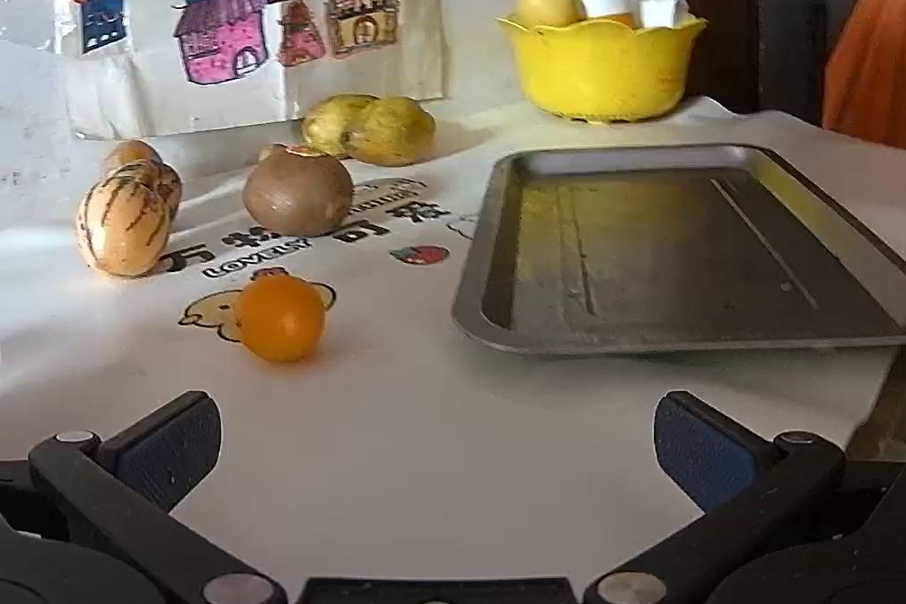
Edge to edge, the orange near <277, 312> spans three centimetres.
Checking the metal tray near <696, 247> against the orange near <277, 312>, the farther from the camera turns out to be the metal tray.
